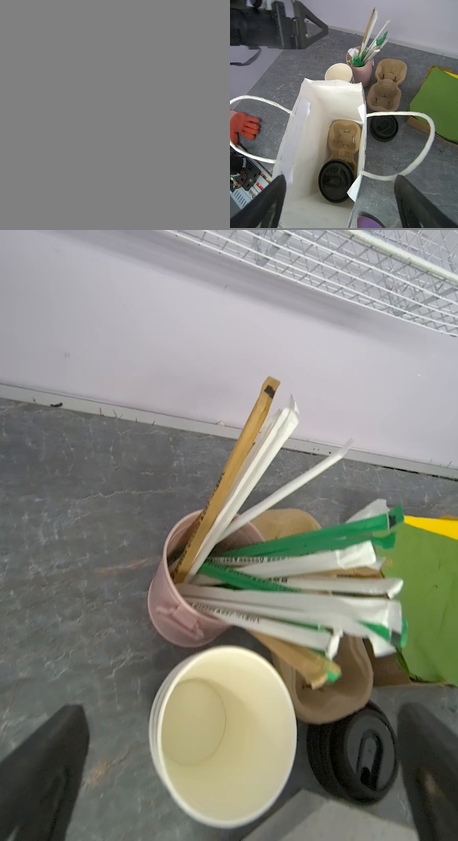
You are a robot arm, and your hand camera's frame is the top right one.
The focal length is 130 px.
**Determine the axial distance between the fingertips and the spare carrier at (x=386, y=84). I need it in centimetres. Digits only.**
37.9

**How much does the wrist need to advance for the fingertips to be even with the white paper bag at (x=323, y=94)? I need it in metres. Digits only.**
0.211

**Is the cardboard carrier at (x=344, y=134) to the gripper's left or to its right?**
right

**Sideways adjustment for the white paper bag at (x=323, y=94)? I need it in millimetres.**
left by 33

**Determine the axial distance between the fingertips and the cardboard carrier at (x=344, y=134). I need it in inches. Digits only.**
12.1

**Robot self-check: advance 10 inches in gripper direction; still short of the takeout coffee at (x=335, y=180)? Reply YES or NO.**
NO

